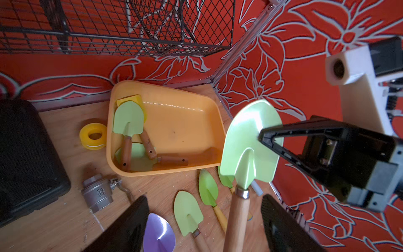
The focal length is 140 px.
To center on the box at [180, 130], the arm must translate left.
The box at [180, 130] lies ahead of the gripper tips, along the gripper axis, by 15 in.
